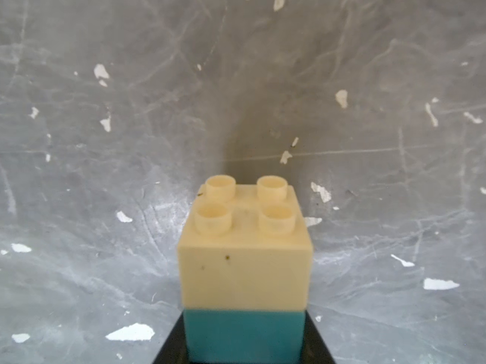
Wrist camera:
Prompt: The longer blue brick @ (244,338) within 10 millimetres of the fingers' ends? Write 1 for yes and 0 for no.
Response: 0

